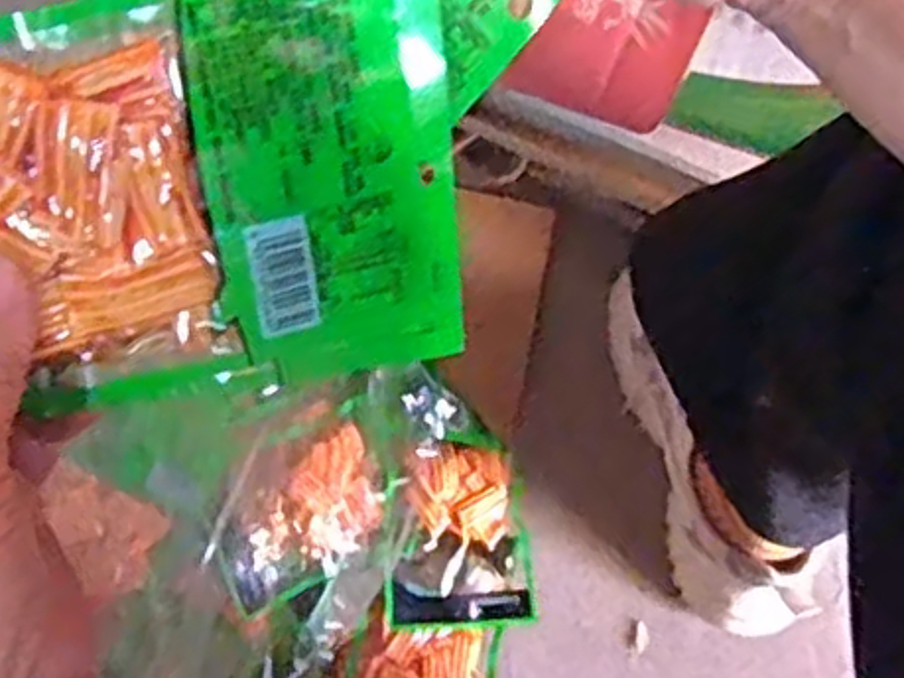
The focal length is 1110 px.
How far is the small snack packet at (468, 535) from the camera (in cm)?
69.8
